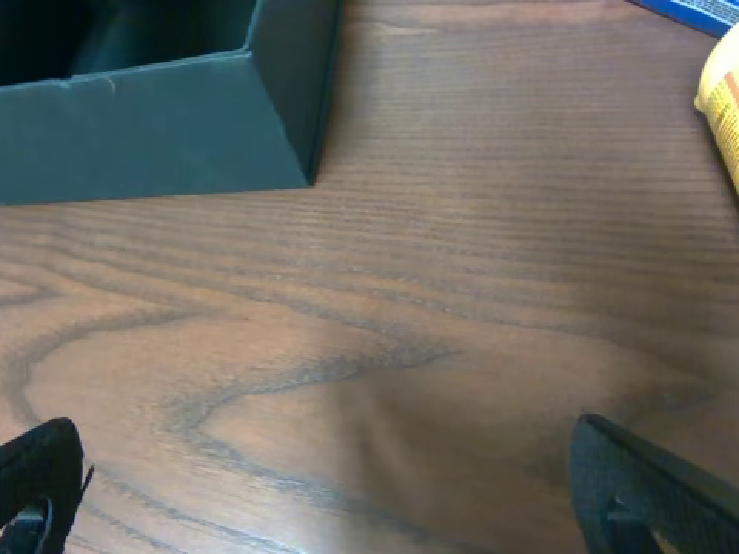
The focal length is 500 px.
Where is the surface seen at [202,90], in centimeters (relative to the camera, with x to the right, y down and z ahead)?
(-6.9, -7.7, 19.8)

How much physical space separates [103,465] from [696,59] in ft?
1.006

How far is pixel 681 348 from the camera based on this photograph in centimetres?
17.8

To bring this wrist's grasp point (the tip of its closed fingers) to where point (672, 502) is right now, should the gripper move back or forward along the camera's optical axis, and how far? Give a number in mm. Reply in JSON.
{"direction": "back", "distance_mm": 23}

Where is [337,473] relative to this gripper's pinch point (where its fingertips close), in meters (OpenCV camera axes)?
(-0.001, 0.034, 0.081)

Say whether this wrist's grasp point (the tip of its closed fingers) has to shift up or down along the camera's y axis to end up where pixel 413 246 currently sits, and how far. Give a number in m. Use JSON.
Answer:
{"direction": "up", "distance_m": 0.047}

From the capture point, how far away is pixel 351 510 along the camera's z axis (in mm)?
169

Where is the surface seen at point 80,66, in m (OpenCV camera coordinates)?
(-0.195, -0.143, 0.317)

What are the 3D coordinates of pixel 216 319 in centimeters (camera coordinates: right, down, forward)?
(-6.7, 1.8, 21.1)

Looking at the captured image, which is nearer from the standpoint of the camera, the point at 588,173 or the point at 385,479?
the point at 385,479

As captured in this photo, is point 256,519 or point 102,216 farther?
point 102,216

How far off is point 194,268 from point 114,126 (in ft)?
0.249

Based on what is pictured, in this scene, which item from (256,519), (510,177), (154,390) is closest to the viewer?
(256,519)

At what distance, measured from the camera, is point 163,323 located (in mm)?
214

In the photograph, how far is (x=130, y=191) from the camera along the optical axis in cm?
25.3

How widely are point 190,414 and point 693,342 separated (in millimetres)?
183

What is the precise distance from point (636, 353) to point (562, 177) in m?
0.078

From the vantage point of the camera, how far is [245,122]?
0.701ft

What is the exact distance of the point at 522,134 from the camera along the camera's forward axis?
0.230 metres

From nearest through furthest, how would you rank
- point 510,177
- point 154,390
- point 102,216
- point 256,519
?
point 256,519, point 154,390, point 510,177, point 102,216

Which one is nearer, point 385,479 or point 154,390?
point 385,479

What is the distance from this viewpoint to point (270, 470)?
0.179 meters

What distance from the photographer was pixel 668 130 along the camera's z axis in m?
0.219

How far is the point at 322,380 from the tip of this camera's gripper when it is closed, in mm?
97

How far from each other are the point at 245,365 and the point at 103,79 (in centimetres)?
13.2

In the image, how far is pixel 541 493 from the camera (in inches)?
6.43

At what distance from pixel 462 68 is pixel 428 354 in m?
0.152
